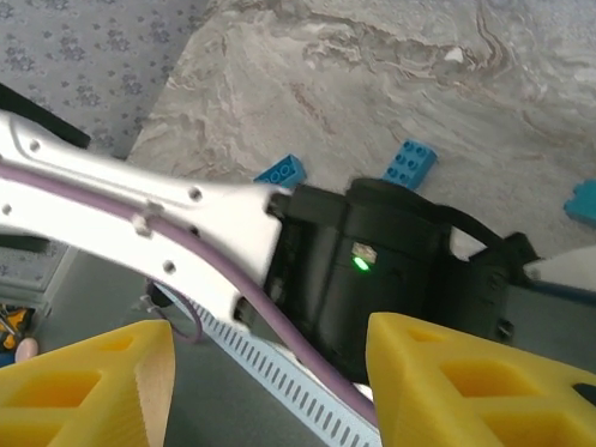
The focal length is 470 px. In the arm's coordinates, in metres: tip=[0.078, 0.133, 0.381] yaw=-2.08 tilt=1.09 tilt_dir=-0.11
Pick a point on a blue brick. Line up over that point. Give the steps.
Blue brick: at (415, 158)
Going straight down, the gripper lands at: (570, 393)
Error right in the picture ~ -0.073 m
Error up in the picture ~ 0.221 m
Picture right, in the arm's axes = (cos(yaw), sin(yaw)) = (cos(-2.08), sin(-2.08)) = (-0.487, -0.873)
Picture up, in the arm's axes = (-sin(yaw), cos(yaw)) = (0.873, -0.487)
Move = error right * picture right + error up * picture up = -0.073 * (-0.487, -0.873) + 0.221 * (0.873, -0.487) = (0.228, -0.044) m
New position = tip + move = (0.078, 0.133) + (0.228, -0.044) = (0.306, 0.089) m
Distance to move = sqrt(0.228**2 + (-0.044)**2) = 0.232 m
Lined up before the move (within 0.02 m)? 0.232 >= 0.02, so no
